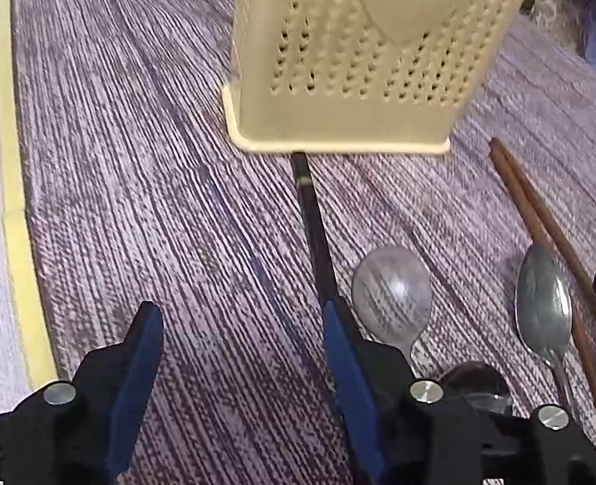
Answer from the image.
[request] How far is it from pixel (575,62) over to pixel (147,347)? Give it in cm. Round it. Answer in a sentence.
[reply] The estimated distance from pixel (147,347) to pixel (575,62) is 56 centimeters.
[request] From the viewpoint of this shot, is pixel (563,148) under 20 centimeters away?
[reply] No.
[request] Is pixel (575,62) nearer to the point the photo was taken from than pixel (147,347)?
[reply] No.
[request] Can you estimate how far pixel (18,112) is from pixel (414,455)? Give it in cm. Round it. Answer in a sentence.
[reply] As the crow flies, pixel (414,455) to pixel (18,112) is 24 centimeters.
